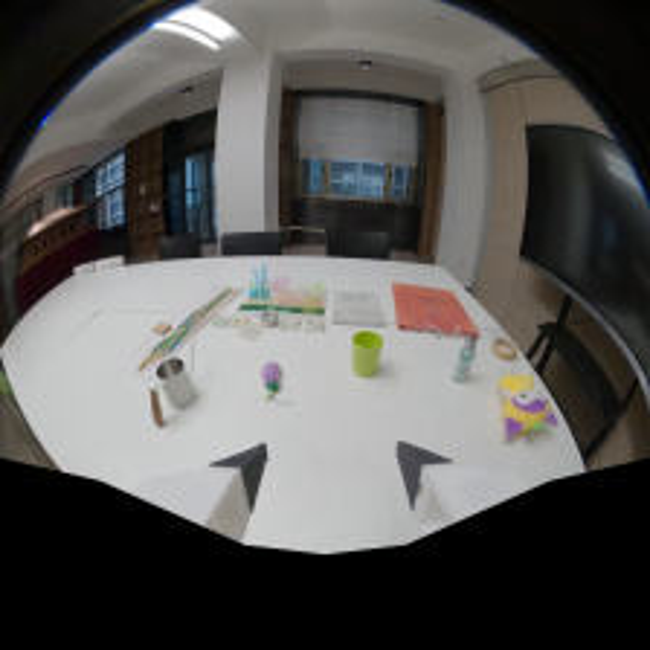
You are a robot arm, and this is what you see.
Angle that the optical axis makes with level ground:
31 deg
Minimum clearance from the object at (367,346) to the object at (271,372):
164 millimeters
